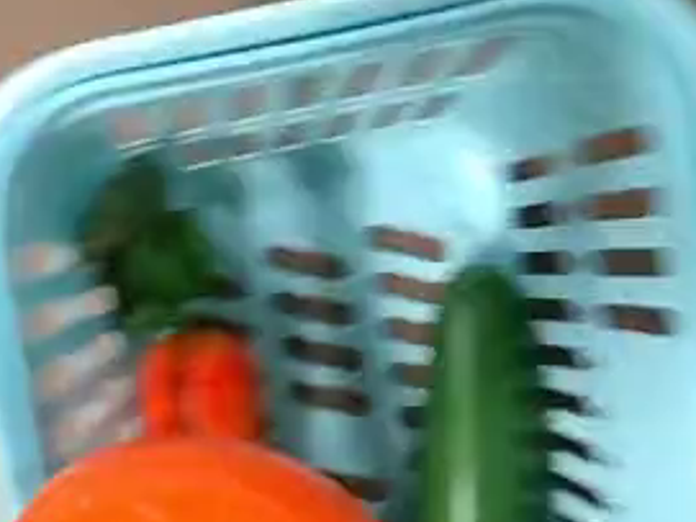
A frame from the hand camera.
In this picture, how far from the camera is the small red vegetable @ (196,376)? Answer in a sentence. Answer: Along the camera's viewing axis, the small red vegetable @ (196,376) is 353 millimetres out.
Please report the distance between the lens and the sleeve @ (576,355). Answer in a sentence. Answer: This photo doesn't show any sleeve.
